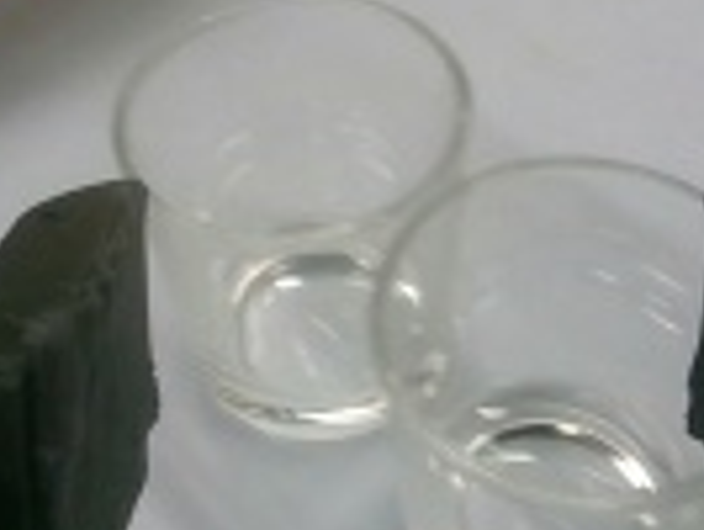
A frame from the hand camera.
distance from camera to the surface at (230, 235)? -> I'd estimate 0.214 m.
Is the surface at (60, 92) further away from the camera than the surface at (600, 474)? -> Yes
Distance of the surface at (325, 209) from the lens? -> I'd say 0.291 m.
Can you tell how far the surface at (574, 177) is from the camera? -> Roughly 0.220 m.
Determine the distance from the surface at (230, 235) to the surface at (505, 458). -> About 0.093 m apart.
